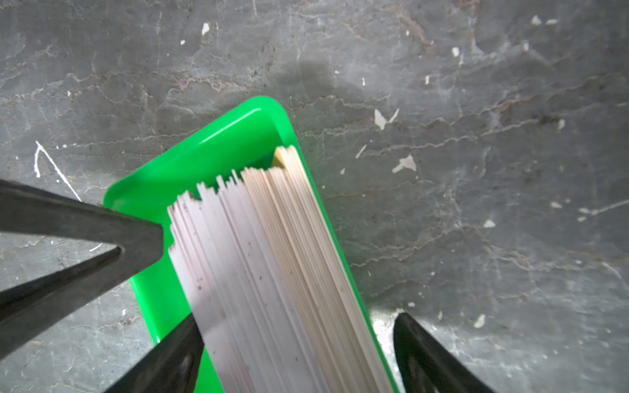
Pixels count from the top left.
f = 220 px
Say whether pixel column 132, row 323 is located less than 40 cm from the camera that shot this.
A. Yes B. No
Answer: A.
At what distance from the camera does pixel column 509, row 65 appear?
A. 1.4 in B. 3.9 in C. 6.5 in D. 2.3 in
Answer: B.
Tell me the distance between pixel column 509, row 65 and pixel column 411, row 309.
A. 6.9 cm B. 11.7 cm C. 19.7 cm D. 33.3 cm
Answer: B.
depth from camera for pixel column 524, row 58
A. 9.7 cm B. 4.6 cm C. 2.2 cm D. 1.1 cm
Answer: A.
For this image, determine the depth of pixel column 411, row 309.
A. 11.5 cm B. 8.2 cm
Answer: A.
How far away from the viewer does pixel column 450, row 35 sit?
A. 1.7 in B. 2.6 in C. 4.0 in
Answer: C.
